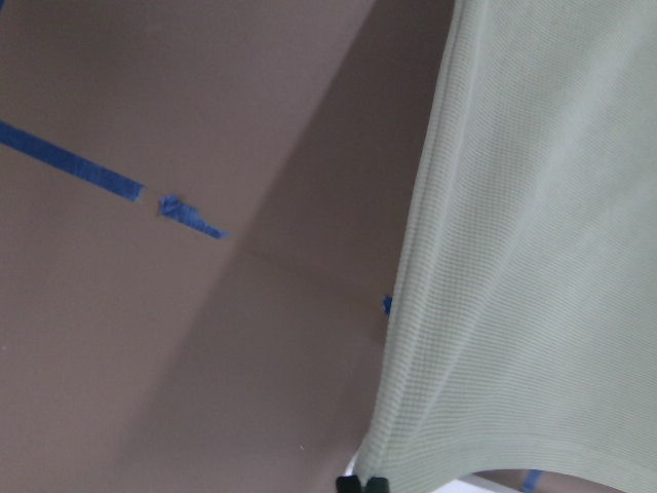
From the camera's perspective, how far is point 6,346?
0.243m

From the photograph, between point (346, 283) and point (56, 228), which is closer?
point (56, 228)

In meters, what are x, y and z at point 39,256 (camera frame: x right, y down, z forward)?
(-0.148, 0.004, 0.244)

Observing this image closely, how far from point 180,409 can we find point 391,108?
0.214m

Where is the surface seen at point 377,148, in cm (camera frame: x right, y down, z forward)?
(2.9, -6.1, 28.7)

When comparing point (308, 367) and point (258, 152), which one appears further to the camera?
point (308, 367)

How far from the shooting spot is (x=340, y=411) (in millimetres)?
298

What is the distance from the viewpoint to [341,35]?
27.4 cm

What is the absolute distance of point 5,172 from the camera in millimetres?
236

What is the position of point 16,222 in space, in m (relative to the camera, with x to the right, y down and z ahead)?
(-0.157, -0.014, 0.239)

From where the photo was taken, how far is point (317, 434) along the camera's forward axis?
295 millimetres

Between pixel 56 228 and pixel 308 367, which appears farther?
pixel 308 367

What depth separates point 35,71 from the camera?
0.776 ft

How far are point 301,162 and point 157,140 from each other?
0.078 meters

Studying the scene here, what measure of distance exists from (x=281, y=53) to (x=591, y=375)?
0.874ft

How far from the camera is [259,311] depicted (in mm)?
278

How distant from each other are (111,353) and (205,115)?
0.139 meters

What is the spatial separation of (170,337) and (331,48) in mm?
186

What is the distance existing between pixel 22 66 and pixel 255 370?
0.200 m

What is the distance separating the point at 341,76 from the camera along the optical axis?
27.6 centimetres

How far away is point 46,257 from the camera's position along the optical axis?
24.5 centimetres
